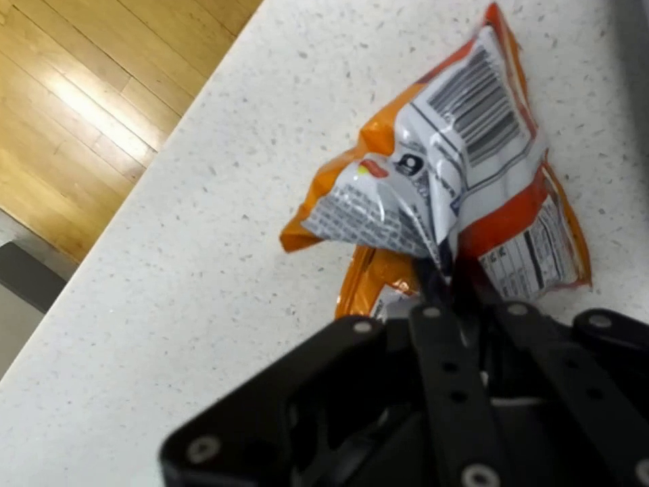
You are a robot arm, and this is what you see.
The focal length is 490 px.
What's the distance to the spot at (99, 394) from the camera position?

It's roughly 12.6 inches from the lens.

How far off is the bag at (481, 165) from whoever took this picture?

The camera is 6.2 inches from the bag at (481, 165).

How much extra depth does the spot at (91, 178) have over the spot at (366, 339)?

Around 47.5 inches, I think.

